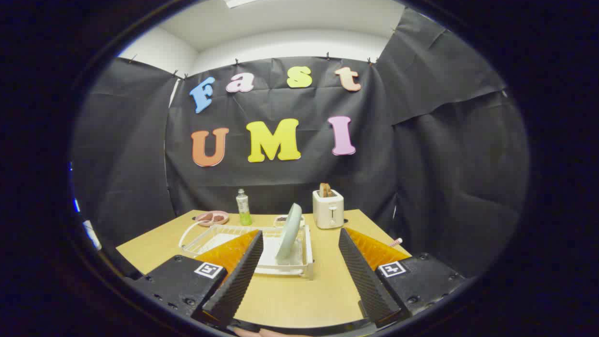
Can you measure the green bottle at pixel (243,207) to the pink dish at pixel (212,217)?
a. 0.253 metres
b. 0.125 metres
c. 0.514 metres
a.
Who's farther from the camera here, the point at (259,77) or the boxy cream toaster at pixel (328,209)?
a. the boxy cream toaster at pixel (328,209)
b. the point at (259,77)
b.
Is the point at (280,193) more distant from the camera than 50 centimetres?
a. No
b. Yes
b.
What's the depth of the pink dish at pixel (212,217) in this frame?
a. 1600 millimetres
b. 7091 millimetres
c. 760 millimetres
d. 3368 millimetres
c.
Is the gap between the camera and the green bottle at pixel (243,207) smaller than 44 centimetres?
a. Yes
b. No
b.
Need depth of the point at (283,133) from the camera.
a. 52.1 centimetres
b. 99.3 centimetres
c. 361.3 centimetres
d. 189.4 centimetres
b.
